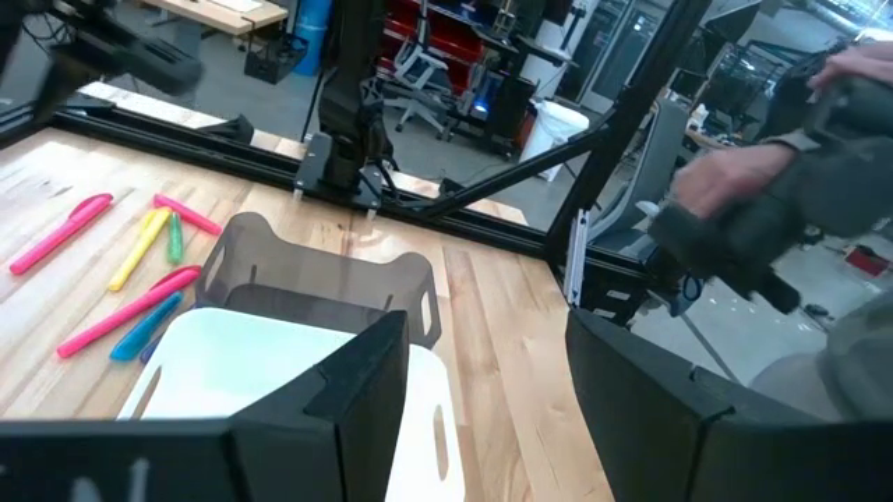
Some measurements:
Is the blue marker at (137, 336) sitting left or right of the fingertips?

left

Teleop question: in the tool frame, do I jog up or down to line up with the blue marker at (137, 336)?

down

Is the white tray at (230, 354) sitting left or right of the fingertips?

left

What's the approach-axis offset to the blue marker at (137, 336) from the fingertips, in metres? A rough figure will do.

0.22 metres

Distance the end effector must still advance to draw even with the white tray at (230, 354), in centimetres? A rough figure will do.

19 centimetres

